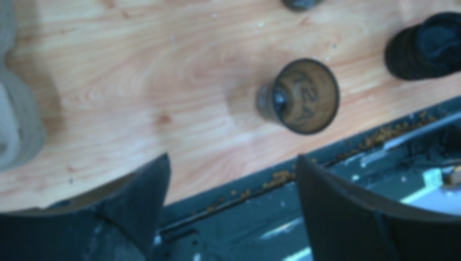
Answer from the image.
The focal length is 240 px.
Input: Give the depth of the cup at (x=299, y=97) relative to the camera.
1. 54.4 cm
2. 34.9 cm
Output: 2
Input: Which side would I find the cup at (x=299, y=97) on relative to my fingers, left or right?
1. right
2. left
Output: 1
